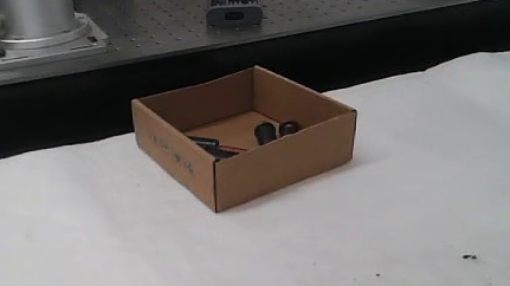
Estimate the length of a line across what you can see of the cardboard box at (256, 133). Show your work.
Actual size ≈ 18.2 cm
Endpoints: (155, 162), (351, 107)
Size in pixels = √((351 − 155)² + (162 − 107)²) = 204 px
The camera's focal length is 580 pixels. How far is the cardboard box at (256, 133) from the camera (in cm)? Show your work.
Distance from the camera = focal length × actual size / size in pixels = 580 × 18.2 / 204 = 51.7 cm
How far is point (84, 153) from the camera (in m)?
0.577
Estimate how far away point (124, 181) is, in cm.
52.9
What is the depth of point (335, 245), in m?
0.435
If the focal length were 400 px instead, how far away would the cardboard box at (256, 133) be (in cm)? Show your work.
Distance from the camera = focal length × actual size / size in pixels = 400 × 18.2 / 204 = 35.7 cm
